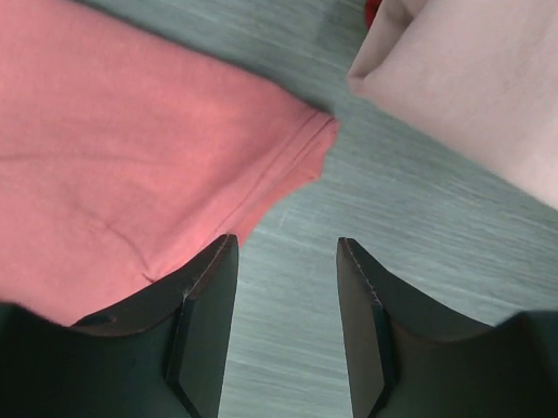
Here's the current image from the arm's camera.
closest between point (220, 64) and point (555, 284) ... Point (220, 64).
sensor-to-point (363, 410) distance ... 3.7 in.
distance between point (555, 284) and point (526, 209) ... 2.6 in.
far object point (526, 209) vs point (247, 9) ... Point (526, 209).
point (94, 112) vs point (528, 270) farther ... Point (528, 270).
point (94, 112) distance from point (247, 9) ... 3.5 in.
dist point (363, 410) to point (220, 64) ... 6.5 in.
